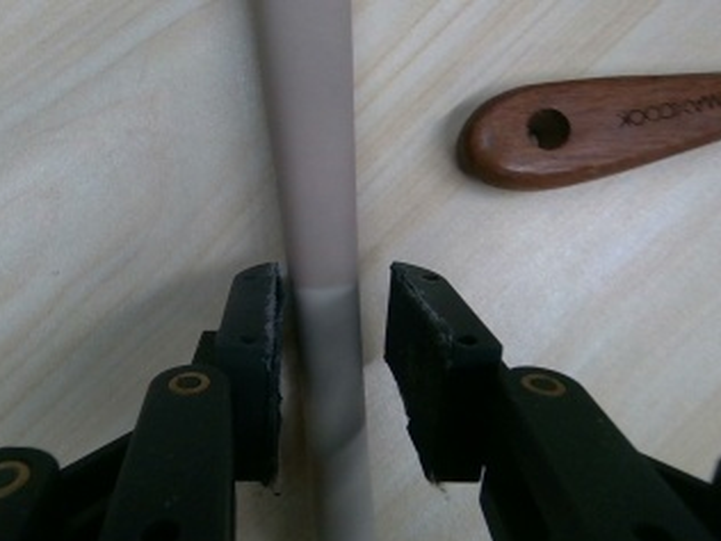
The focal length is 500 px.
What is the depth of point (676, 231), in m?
0.12
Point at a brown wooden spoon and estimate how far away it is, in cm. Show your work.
Location: (560, 133)
Edge pixels: (612, 78), (623, 169)
Span in pixels = √((623 − 612)² + (169 − 78)²) = 92 px
Physical span ≈ 2.0 cm
Distance from the camera = focal length × physical span ÷ span in pixels = 500 × 2.0 ÷ 92 = 10.9 cm
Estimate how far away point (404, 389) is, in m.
0.09
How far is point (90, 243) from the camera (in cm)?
11.4
